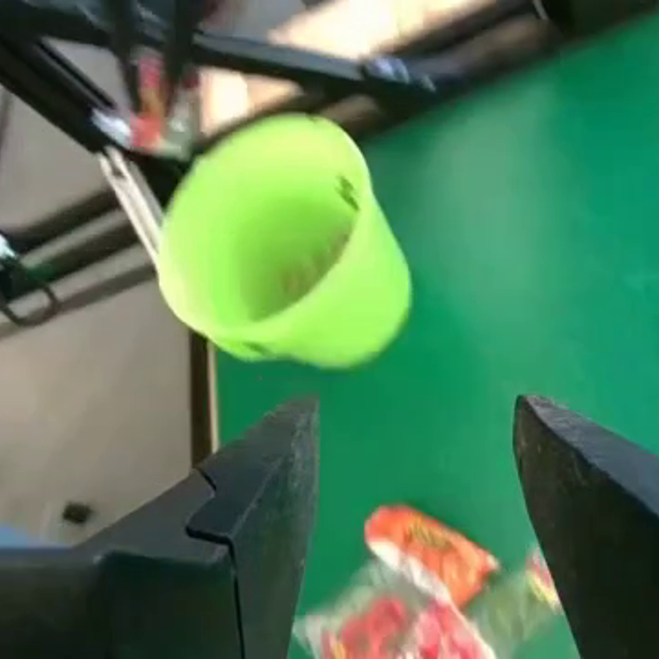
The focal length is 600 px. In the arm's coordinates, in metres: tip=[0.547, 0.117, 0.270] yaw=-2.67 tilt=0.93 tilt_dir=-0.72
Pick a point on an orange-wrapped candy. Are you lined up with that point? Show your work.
Orange-wrapped candy: at (438, 559)
Spot straight below the gripper: (615, 561)
Error right in the image ~ -0.091 m
Error up in the image ~ 0.004 m
Image right, in the arm's axes = (cos(yaw), sin(yaw)) = (cos(-2.67), sin(-2.67)) = (-0.891, -0.454)
Image up, in the arm's axes = (-sin(yaw), cos(yaw)) = (0.454, -0.891)
Move = error right * image right + error up * image up = -0.091 * (-0.891, -0.454) + 0.004 * (0.454, -0.891) = (0.083, 0.038) m
Target = tip + move = (0.547, 0.117) + (0.083, 0.038) = (0.630, 0.155) m
Length of the move = sqrt(0.083**2 + 0.038**2) = 0.091 m
Lined up (within 0.02 m)? 0.091 >= 0.02, so no
